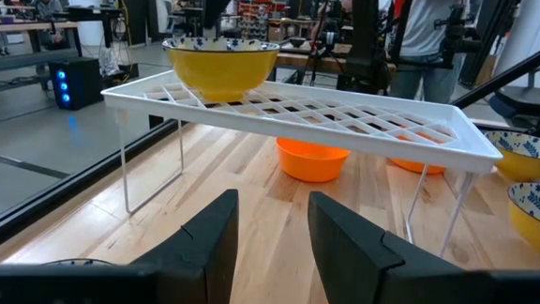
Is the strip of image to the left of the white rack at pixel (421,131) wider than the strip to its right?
yes

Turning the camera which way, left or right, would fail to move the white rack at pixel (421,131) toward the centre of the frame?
left

